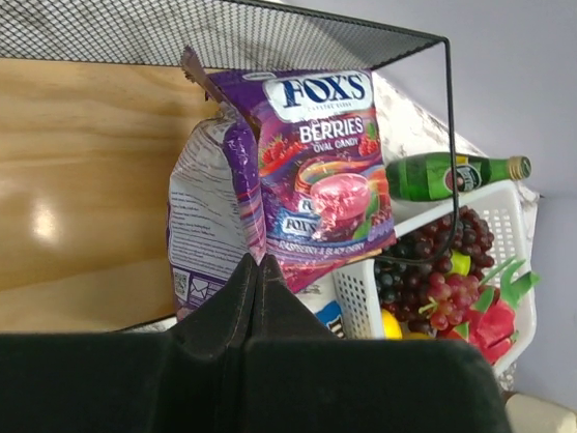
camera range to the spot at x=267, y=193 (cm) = 25
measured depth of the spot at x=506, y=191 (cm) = 61
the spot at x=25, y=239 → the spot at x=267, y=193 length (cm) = 13
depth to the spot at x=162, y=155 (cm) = 24
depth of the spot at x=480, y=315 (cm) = 54
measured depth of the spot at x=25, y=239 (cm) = 20
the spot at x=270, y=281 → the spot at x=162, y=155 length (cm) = 16
